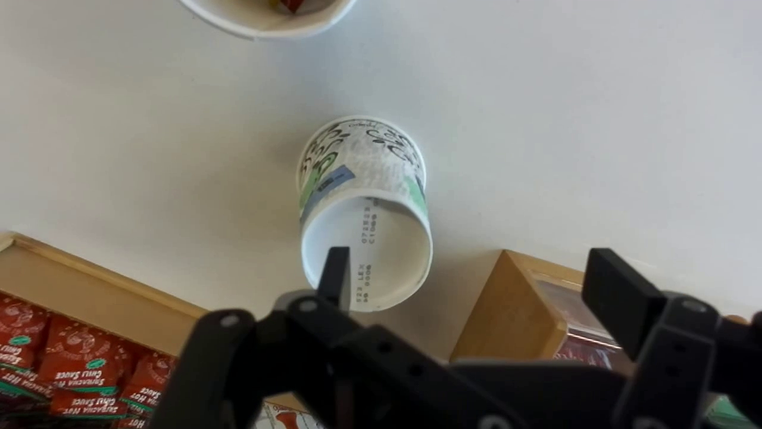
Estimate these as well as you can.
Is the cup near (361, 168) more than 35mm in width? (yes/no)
yes
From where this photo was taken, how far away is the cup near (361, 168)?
Close to 213mm.
